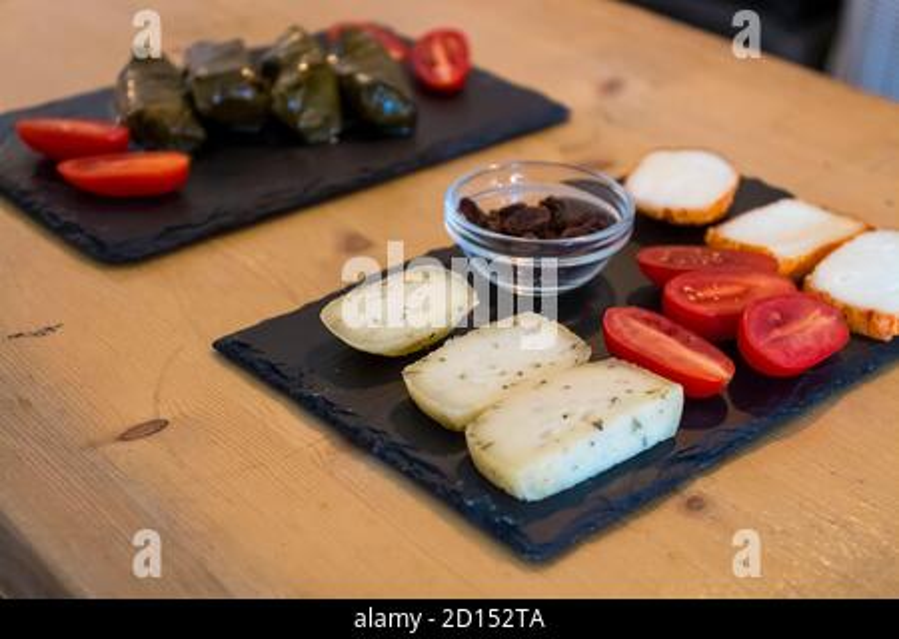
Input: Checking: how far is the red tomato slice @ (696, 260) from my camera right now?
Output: 81.5 cm, roughly.
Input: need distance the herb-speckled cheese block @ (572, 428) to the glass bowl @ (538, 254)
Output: approx 11.3 cm
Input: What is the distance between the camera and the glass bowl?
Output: I'd say 80.2 cm.
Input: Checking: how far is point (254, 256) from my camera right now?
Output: Roughly 85.9 cm from the viewpoint.
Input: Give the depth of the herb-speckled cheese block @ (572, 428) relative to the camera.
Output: Maybe 70.8 cm.
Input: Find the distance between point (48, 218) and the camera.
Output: Roughly 87.3 cm.
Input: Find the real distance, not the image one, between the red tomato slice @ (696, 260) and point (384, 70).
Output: Somewhere around 22.0 cm.
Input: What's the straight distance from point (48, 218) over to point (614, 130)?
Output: ~28.0 cm
